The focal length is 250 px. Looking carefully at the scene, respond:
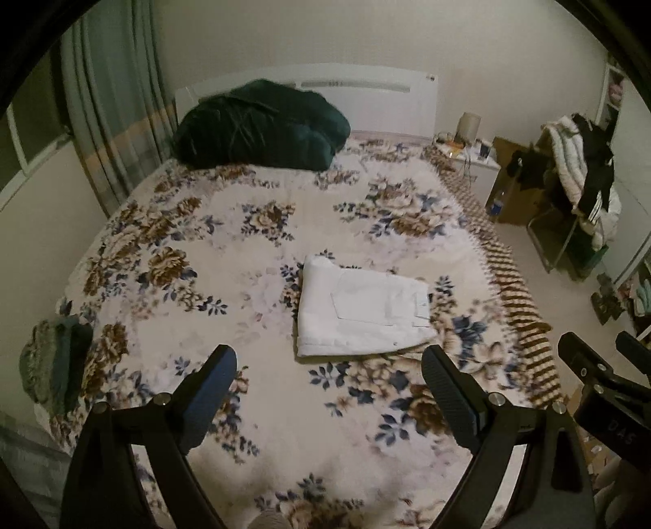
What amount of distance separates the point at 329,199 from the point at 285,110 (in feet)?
2.40

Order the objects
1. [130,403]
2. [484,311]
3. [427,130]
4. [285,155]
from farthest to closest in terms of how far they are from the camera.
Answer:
[427,130], [285,155], [484,311], [130,403]

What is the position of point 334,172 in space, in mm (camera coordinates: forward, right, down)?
(1266, 36, -568)

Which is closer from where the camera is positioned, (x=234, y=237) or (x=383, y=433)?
(x=383, y=433)

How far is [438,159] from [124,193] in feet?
7.45

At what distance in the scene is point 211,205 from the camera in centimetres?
106.1

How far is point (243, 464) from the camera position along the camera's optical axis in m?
0.45

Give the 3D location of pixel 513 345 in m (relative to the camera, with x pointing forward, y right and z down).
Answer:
(0.604, 0.581, 0.210)

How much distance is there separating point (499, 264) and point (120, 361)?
4.693 ft

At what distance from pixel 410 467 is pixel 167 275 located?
0.98m

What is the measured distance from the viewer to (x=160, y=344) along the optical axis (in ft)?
2.07

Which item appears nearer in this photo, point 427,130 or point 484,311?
point 484,311

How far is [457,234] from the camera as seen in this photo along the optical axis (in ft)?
3.08

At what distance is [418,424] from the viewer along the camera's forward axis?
1.664ft

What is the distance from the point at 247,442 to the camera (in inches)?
18.99

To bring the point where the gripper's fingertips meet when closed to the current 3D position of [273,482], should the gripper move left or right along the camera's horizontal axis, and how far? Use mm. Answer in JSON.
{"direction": "left", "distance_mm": 126}

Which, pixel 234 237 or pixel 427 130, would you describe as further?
pixel 427 130

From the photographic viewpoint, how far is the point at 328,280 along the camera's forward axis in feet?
2.33

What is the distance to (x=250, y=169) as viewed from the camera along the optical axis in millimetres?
1279

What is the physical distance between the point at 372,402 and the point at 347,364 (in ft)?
0.39

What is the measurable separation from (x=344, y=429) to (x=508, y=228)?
2415mm

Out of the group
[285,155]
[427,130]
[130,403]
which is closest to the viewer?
[130,403]

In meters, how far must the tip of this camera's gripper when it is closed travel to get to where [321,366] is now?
0.52

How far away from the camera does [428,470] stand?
437mm

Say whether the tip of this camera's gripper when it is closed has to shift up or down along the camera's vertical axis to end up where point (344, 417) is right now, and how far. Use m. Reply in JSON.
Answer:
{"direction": "down", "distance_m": 0.298}

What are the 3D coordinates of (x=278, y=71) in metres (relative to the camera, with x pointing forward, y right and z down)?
(1.438, -0.387, -1.630)

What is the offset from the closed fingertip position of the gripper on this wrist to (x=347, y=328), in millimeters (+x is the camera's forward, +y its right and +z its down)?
(504, 52, 95)
